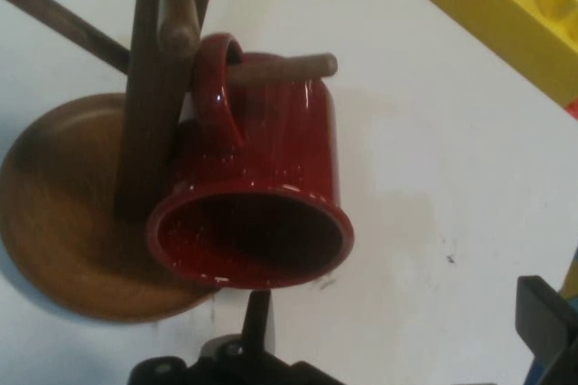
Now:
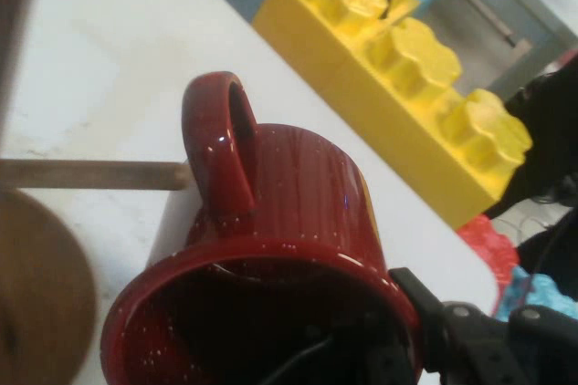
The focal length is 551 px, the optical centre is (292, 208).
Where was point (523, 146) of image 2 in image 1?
out of view
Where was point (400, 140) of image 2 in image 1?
[495, 24]
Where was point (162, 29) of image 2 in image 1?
out of view
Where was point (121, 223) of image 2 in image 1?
hidden
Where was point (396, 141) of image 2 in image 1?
[492, 25]
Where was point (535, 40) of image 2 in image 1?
out of view
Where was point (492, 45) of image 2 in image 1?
out of view
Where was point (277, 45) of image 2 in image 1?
out of view
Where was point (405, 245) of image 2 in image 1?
[512, 124]
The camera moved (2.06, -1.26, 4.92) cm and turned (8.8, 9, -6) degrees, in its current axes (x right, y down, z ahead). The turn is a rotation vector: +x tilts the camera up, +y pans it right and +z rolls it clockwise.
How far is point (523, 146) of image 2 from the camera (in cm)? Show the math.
Same point in image 1: out of view, so can't triangulate
Depth ≈ 81.6 cm
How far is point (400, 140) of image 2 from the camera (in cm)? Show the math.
Same point in image 1: (495, 24)
Lens distortion: small
Without the rotation = (495, 24) rotated by (-8.8, -9, 6) degrees = (408, 136)
Parallax in x = 408 - 400 = 8 px, too small to triangulate
Depth ≈ 81.2 cm
